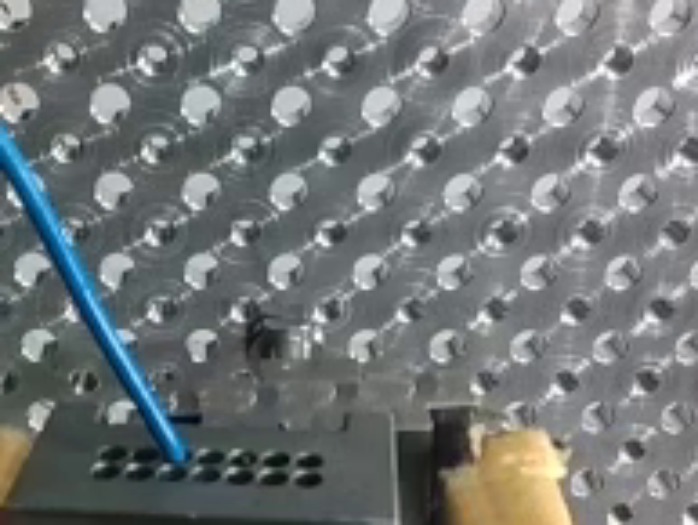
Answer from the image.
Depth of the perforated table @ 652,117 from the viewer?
10.0 in.
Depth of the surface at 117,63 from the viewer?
9.3 in.
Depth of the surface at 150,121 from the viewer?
9.5 in.
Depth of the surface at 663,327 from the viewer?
10.9 in.
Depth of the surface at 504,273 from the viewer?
10.5 in.
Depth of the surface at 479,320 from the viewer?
10.7 in.
